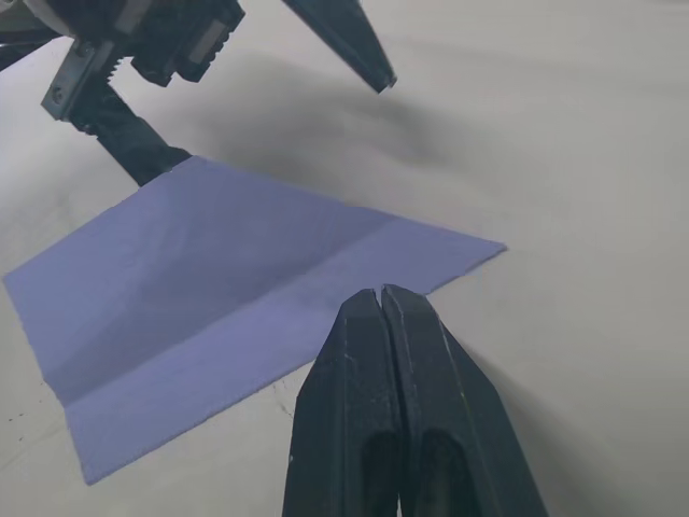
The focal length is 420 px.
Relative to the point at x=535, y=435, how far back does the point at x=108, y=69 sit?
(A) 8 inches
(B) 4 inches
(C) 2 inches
(C) 2 inches
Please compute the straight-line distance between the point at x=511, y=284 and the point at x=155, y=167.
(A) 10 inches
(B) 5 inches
(B) 5 inches
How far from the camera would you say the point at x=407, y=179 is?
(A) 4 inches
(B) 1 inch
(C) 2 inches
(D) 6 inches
(D) 6 inches
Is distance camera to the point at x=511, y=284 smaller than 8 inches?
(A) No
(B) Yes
(B) Yes
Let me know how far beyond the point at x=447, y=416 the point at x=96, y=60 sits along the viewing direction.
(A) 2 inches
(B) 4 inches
(B) 4 inches
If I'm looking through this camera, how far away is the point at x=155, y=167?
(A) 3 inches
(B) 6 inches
(B) 6 inches
